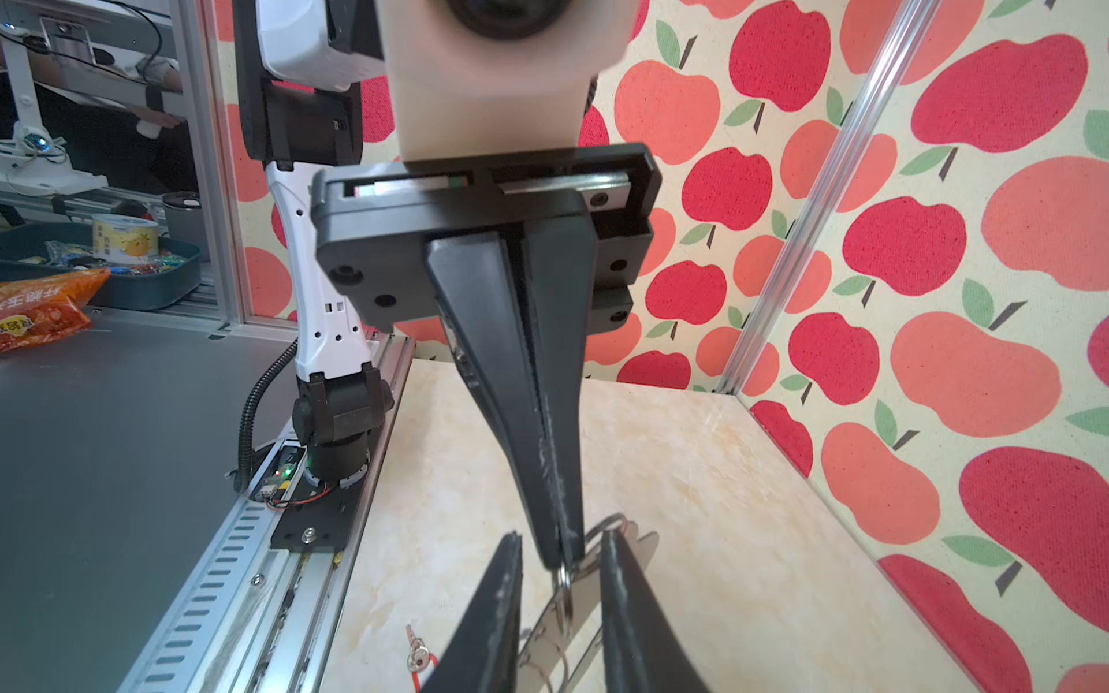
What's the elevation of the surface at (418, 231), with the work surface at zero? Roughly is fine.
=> Relative to the work surface, the height of the surface at (418, 231) is 39cm.
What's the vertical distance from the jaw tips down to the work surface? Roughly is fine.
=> The tool tip's height over the work surface is 34cm.
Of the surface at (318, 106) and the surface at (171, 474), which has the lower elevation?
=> The one that's lower is the surface at (171, 474).
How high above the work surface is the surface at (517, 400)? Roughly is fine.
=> Measured up from the work surface, the surface at (517, 400) is at 36cm.
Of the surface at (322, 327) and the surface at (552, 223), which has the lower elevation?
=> Of the surface at (322, 327) and the surface at (552, 223), the surface at (322, 327) is lower.
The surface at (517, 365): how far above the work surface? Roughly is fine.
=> Measured up from the work surface, the surface at (517, 365) is at 37cm.
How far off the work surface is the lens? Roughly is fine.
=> The lens's height over the work surface is 42cm.
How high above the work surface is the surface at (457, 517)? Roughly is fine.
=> The surface at (457, 517) is 0cm above the work surface.
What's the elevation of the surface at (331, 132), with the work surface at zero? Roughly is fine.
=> Relative to the work surface, the height of the surface at (331, 132) is 36cm.
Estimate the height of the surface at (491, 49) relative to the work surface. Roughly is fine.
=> Relative to the work surface, the height of the surface at (491, 49) is 43cm.
